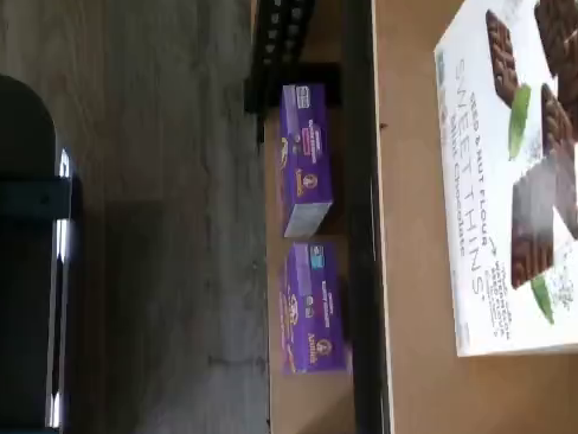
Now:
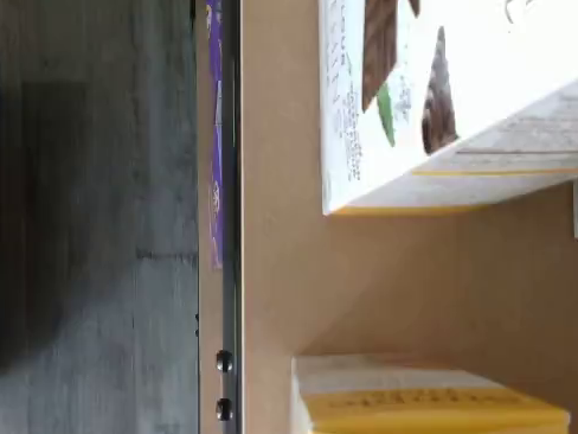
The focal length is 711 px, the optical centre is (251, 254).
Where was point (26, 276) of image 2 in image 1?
[105, 384]
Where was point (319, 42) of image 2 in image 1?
[445, 213]
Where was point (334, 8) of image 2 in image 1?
[470, 199]
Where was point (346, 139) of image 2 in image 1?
[491, 303]
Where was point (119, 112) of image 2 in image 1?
[192, 228]
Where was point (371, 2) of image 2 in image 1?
[520, 211]
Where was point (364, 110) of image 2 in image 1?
[514, 287]
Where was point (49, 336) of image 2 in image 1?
out of view
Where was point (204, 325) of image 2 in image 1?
[276, 431]
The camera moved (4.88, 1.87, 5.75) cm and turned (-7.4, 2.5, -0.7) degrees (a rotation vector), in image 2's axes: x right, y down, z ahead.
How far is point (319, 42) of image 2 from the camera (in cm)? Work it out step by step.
Same point in image 1: (445, 213)
Lens distortion: small
With the camera's turn undone = (445, 213) rotated by (7.4, -2.5, 0.7) degrees = (416, 123)
Shift in x = 416 − 319 = 97 px
Pixels from centre = 416 − 251 = 165 px
Depth = (focal length × move right − pixels from centre × move ahead) / shift = (711 × 4.88 − 165 × 5.75) / 97 = (3469.68 − 948.75) / 97 = 2520.93 / 97 = 26.0 cm
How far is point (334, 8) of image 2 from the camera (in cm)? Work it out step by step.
Same point in image 1: (470, 199)
Lens distortion: small
With the camera's turn undone = (470, 199) rotated by (7.4, -2.5, 0.7) degrees = (441, 109)
Shift in x = 441 − 334 = 107 px
Pixels from centre = 441 − 251 = 190 px
Depth = (focal length × move right − pixels from centre × move ahead) / shift = (711 × 4.88 − 190 × 5.75) / 107 = (3469.68 − 1092.5) / 107 = 2377.18 / 107 = 22.2 cm
